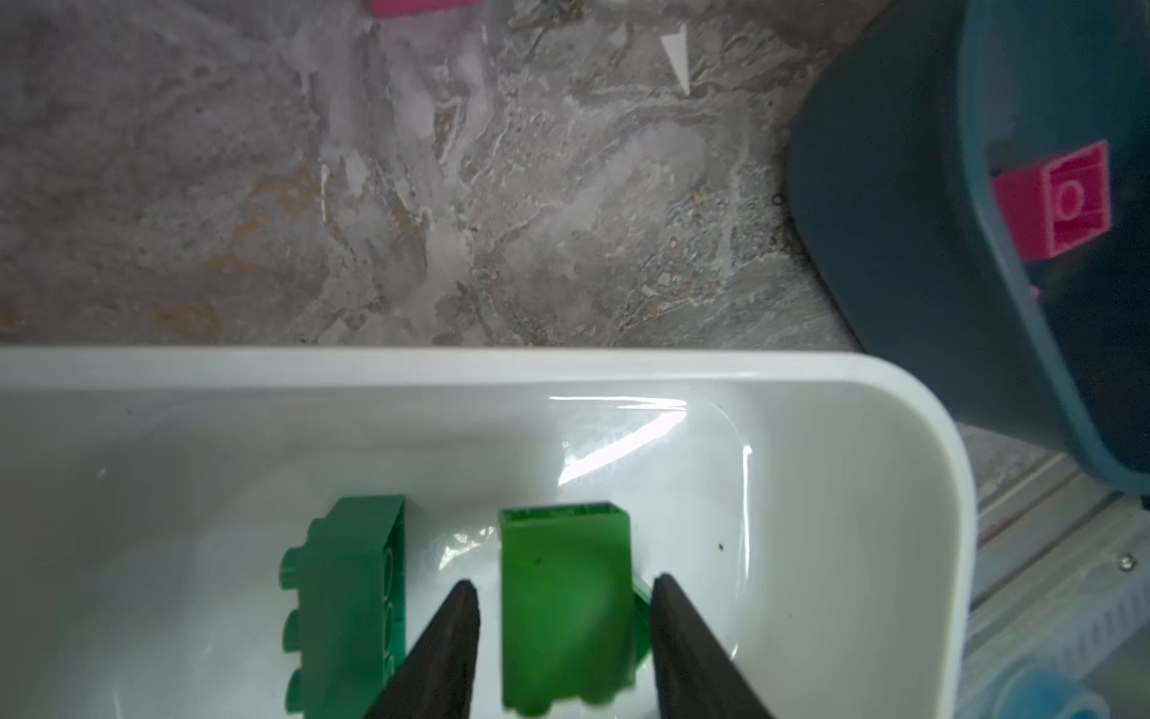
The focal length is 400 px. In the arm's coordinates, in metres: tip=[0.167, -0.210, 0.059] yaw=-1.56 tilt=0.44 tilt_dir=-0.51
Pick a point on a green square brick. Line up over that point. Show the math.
Green square brick: at (569, 595)
Going straight down, the gripper lands at: (559, 604)
Offset right in the image: about 0.001 m
Offset up in the image: about 0.006 m
Image right, in the arm's axes = (cos(yaw), sin(yaw)) = (cos(-1.56), sin(-1.56)) = (0.011, -1.000)
Image up, in the arm's axes = (-sin(yaw), cos(yaw)) = (1.000, 0.011)
Move = offset right * image right + offset up * image up = 0.001 * (0.011, -1.000) + 0.006 * (1.000, 0.011) = (0.006, -0.001) m
Target = tip + move = (0.167, -0.210) + (0.006, -0.001) = (0.173, -0.211) m
Length of the move = sqrt(0.006^2 + (-0.001)^2) = 0.006 m
Lined up before moving (within 0.02 m)? 0.006 < 0.02, so yes
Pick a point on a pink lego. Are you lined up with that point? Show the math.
Pink lego: at (1032, 198)
Going straight down, the gripper lands at: (559, 604)
Offset right in the image: about 0.186 m
Offset up in the image: about 0.105 m
Image right, in the arm's axes = (cos(yaw), sin(yaw)) = (cos(-1.56), sin(-1.56)) = (0.011, -1.000)
Image up, in the arm's axes = (-sin(yaw), cos(yaw)) = (1.000, 0.011)
Move = offset right * image right + offset up * image up = 0.186 * (0.011, -1.000) + 0.105 * (1.000, 0.011) = (0.107, -0.185) m
Target = tip + move = (0.167, -0.210) + (0.107, -0.185) = (0.274, -0.395) m
Length of the move = sqrt(0.107^2 + (-0.185)^2) = 0.214 m
Lined up (within 0.02 m)? 0.214 >= 0.02, so no
